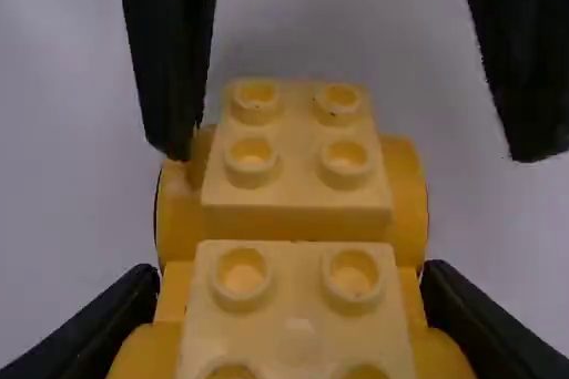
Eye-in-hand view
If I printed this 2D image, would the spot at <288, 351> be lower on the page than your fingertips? Yes.
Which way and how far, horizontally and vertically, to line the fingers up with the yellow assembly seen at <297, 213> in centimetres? 0.0 cm right and 2.6 cm up to line up with the yellow assembly seen at <297, 213>.
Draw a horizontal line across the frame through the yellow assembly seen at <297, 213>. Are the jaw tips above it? No.
